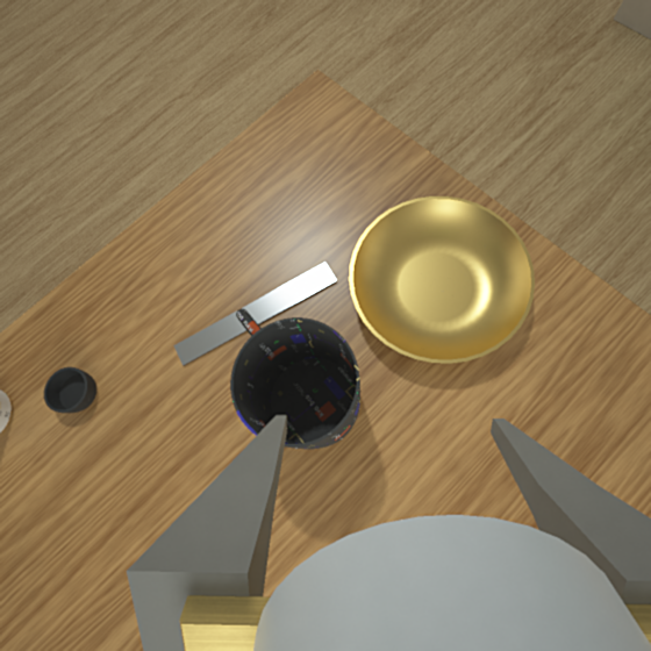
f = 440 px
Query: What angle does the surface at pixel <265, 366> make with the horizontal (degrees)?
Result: 89
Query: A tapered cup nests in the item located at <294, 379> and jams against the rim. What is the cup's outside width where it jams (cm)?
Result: 8.7
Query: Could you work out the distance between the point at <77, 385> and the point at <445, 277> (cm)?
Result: 38.1
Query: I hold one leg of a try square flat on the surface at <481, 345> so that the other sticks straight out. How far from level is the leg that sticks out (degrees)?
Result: 42
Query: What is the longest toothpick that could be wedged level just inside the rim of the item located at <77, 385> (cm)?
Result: 3.9
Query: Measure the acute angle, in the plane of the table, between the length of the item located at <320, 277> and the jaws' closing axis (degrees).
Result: 30
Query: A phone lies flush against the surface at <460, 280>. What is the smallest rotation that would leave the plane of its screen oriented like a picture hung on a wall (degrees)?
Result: 90
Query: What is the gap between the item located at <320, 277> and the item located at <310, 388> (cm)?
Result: 3.3
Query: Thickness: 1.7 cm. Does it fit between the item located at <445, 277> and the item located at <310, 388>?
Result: Yes.
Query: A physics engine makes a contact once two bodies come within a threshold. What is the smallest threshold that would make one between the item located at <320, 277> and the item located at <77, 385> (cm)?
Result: 8.4
